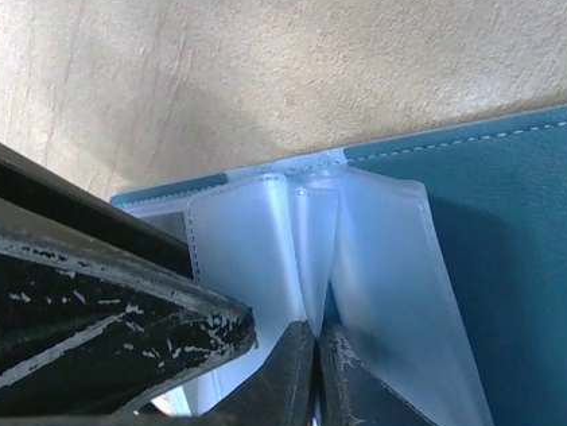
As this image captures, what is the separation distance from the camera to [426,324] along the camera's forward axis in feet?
0.387

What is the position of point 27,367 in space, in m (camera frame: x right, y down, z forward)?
(-0.049, 0.029, 0.114)

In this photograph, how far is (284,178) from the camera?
5.68 inches

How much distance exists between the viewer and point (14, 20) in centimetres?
20.6

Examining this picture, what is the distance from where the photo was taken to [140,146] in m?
0.183

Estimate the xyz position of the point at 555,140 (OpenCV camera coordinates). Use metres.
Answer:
(0.047, -0.012, 0.097)

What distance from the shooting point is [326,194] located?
137 mm

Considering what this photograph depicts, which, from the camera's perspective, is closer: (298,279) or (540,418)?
(540,418)

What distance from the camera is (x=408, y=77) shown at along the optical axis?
0.387ft

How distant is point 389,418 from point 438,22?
7.3 cm

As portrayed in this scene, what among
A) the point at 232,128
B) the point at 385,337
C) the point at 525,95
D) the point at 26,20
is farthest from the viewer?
the point at 26,20

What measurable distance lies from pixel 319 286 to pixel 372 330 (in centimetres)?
1.9

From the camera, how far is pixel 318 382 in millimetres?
109

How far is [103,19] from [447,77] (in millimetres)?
109

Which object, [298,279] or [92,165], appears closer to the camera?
[298,279]

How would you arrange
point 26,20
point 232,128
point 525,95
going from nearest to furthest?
point 525,95 < point 232,128 < point 26,20

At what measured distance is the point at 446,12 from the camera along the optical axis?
0.357 ft

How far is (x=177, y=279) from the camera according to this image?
0.125 meters

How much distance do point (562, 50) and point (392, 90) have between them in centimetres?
3.5

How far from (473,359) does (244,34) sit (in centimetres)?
9.1

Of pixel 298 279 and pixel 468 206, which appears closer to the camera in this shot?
pixel 468 206

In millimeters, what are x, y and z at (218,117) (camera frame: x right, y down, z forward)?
(-17, -25, 157)

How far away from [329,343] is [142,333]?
1.54 inches
